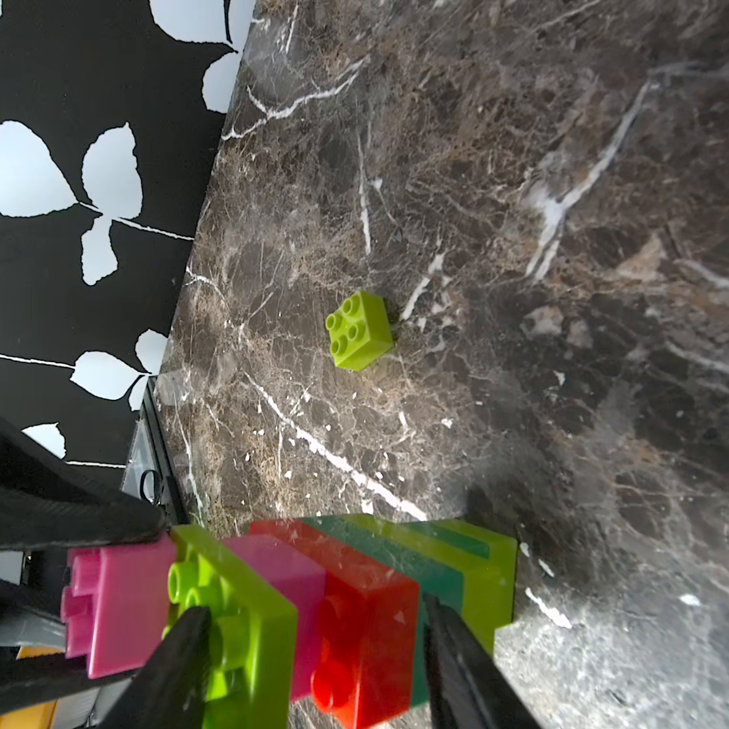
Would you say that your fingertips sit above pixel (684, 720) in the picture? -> Yes.
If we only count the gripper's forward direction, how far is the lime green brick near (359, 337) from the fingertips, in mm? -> 154 mm ahead.
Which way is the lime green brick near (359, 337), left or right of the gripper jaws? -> The answer is right.
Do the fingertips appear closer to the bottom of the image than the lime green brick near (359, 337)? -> Yes.
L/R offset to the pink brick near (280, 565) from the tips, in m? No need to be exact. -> 0.01 m left to line up with the pink brick near (280, 565).
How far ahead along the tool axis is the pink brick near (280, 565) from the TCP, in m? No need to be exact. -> Something like 0.02 m.
